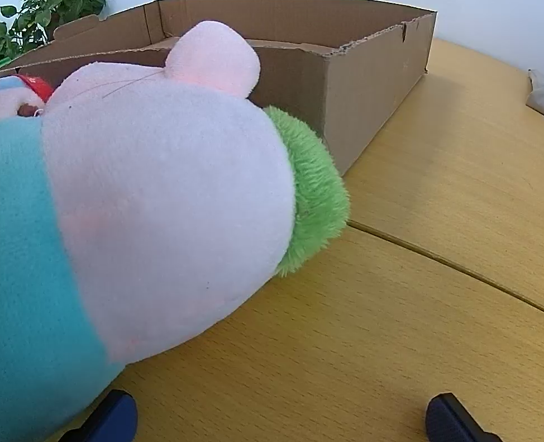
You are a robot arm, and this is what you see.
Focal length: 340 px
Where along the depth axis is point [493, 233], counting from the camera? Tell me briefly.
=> Maybe 16.5 cm.
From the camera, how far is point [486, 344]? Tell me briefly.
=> 11.5 cm, roughly.
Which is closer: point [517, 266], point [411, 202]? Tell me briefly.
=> Point [517, 266], by the look of it.
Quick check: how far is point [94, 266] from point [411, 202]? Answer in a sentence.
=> My estimate is 16.7 cm.
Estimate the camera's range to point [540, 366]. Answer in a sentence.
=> Its depth is about 10.4 cm.
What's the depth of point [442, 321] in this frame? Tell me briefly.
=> Around 12.5 cm.
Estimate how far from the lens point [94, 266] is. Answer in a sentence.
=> I'd estimate 6.6 cm.
